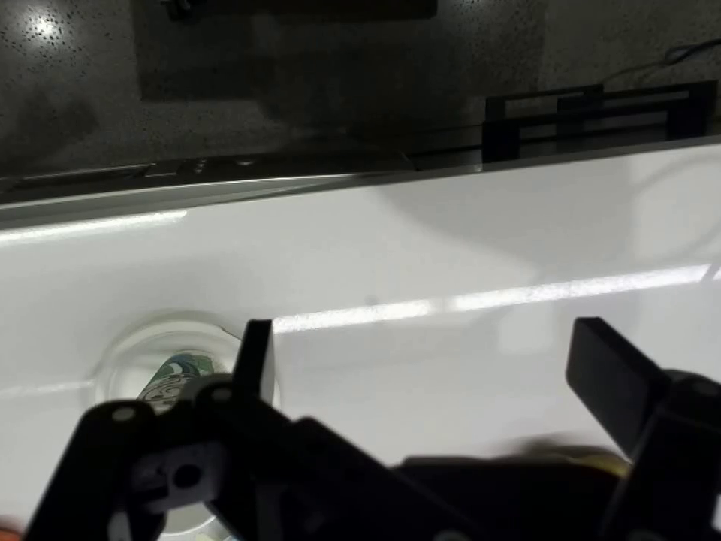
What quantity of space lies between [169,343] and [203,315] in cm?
3.5

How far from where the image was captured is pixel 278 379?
45.2cm

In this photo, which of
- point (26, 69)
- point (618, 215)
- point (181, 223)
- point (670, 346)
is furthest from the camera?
point (26, 69)

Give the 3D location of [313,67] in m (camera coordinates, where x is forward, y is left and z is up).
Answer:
(1.081, 0.093, 0.400)

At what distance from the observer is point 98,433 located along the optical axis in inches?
3.91

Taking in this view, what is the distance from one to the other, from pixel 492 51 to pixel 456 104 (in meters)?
0.12

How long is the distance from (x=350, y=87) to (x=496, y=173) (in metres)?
0.76

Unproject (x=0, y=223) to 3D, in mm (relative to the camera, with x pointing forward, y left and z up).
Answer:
(388, 265, 35)

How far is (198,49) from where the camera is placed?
1.04 meters

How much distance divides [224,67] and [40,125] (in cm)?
38.5

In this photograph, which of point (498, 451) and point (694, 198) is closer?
point (694, 198)

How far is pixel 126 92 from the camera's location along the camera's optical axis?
1051 mm

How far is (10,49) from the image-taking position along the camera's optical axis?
3.283ft

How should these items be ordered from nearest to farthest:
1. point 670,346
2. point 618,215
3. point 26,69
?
point 618,215
point 670,346
point 26,69

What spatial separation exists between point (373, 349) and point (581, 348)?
302mm

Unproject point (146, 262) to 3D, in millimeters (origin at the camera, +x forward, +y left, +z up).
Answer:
(406, 162, 6)

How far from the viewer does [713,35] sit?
3.827 ft

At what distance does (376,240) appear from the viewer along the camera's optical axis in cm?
42.1

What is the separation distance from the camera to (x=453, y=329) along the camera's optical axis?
0.46m

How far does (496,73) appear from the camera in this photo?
113.3 cm

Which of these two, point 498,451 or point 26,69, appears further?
point 26,69

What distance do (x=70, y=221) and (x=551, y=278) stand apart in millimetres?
370
